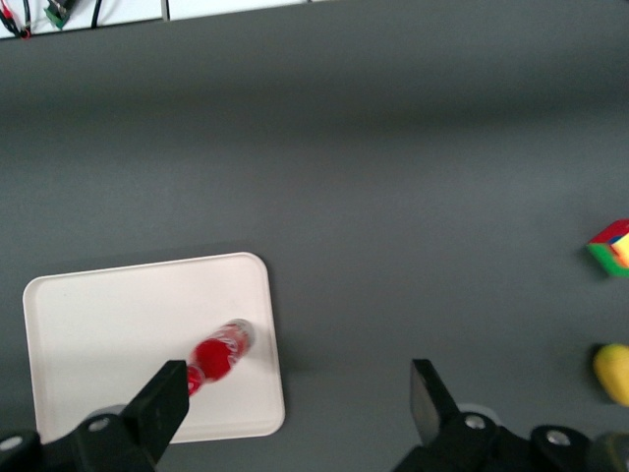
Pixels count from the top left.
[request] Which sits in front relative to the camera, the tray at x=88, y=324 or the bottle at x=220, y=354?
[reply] It's the bottle.
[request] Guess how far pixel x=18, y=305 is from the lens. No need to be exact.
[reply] Depth: 57 centimeters.
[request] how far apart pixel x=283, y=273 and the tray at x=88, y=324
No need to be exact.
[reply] Looks like 31 centimeters.
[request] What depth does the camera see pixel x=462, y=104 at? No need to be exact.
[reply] Its depth is about 54 centimeters.
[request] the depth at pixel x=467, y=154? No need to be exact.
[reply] It's roughly 54 centimeters from the lens.
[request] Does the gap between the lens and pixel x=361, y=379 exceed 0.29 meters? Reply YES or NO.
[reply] YES
